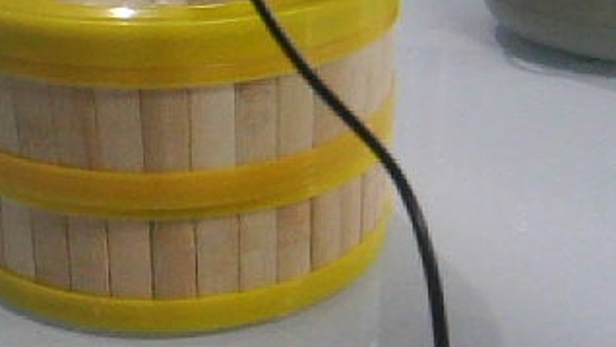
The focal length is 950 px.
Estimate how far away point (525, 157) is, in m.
0.571
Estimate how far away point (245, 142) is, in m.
0.371
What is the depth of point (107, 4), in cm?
36.1
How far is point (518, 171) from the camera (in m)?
0.555
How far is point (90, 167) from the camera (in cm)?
37.1
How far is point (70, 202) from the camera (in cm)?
38.0
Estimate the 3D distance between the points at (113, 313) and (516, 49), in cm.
47.2
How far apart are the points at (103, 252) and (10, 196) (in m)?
0.046
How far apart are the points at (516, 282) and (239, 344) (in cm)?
13.7
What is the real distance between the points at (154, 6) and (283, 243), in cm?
11.3
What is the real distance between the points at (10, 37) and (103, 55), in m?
0.037
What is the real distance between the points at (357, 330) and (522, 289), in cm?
8.7
